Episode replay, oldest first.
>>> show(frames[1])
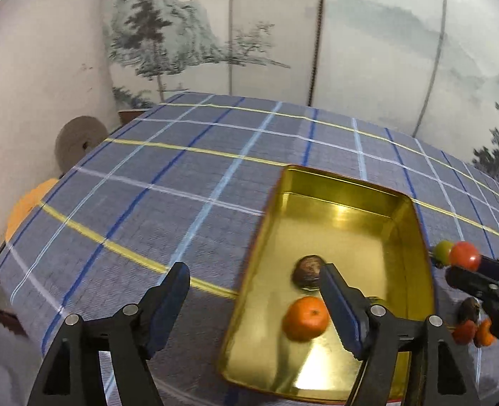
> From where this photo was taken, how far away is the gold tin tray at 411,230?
20.6 cm
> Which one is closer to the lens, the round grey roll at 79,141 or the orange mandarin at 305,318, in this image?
the orange mandarin
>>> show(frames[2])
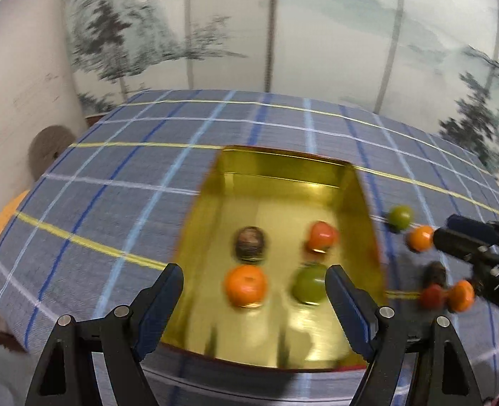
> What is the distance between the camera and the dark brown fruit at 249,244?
20.5 cm
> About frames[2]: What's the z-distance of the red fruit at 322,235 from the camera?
20.7 cm
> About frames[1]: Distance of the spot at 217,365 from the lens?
10.9 cm
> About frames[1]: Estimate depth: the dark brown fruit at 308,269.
18.9 cm
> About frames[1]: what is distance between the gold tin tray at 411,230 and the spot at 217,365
24.5 cm
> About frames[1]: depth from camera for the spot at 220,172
32.5 cm
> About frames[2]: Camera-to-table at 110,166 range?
32.4 cm
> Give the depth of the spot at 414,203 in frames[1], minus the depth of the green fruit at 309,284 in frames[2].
11.9 cm
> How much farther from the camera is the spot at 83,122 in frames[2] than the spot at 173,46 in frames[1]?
32.4 cm
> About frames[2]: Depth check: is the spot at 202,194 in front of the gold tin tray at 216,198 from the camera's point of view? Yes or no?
yes
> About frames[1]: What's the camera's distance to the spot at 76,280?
18.5 cm
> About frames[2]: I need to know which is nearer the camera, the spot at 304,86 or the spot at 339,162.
the spot at 339,162
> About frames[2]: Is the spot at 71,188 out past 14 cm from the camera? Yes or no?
yes
